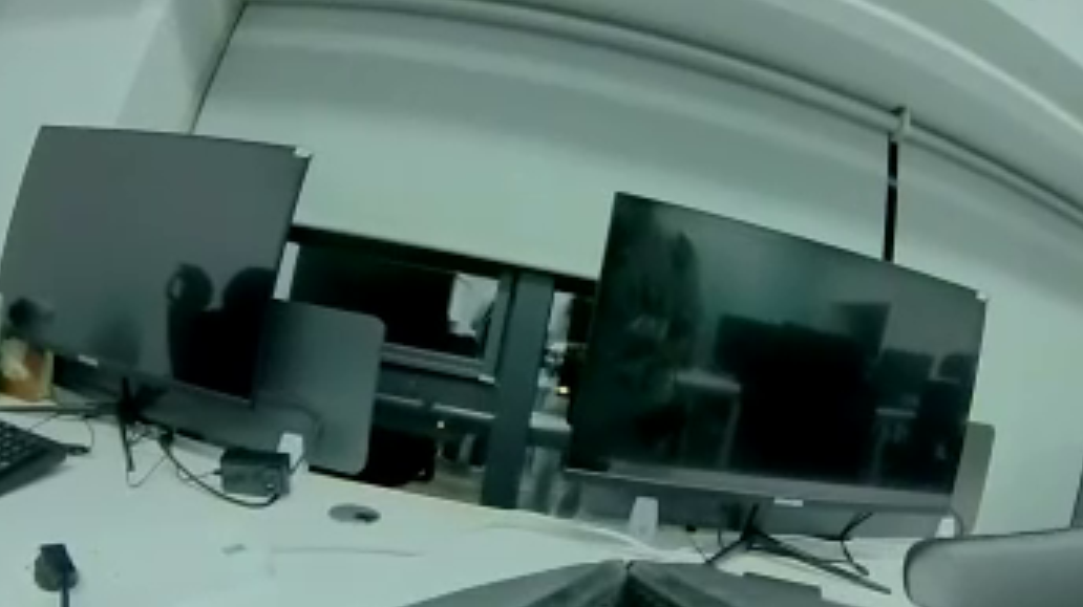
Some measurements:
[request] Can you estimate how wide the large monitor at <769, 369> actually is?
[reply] Approx. 34.7 cm
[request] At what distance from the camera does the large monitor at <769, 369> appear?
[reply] Approx. 58.5 cm
